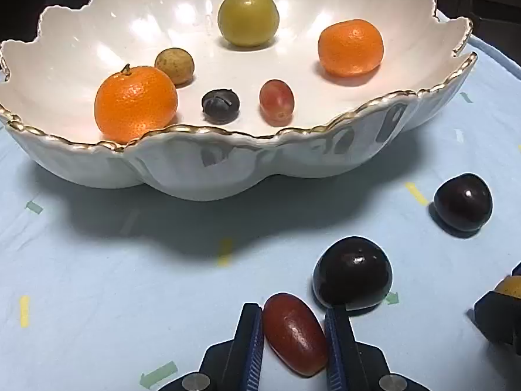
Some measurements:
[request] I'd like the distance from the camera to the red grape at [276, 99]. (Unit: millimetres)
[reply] 181
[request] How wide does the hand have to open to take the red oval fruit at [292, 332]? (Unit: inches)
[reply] 0.7
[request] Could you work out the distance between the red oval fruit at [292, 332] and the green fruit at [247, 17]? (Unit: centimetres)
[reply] 22.0
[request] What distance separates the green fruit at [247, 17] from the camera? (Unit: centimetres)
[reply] 22.8
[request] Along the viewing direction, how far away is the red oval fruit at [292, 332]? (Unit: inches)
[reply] 4.4
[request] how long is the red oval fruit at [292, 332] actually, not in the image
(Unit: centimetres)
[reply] 2.9
